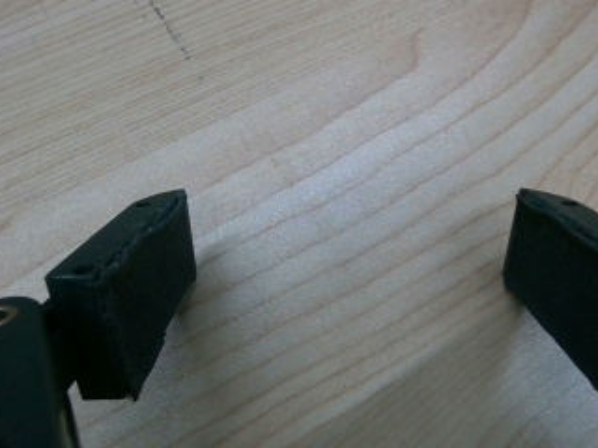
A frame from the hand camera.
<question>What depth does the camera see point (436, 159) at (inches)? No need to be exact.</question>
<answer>5</answer>
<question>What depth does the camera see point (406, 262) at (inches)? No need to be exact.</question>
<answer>4</answer>
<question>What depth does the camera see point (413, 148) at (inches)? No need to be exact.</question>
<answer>5</answer>
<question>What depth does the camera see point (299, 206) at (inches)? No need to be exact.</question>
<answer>5</answer>
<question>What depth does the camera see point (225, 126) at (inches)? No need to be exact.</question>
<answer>5</answer>
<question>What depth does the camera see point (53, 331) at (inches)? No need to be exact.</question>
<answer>3</answer>
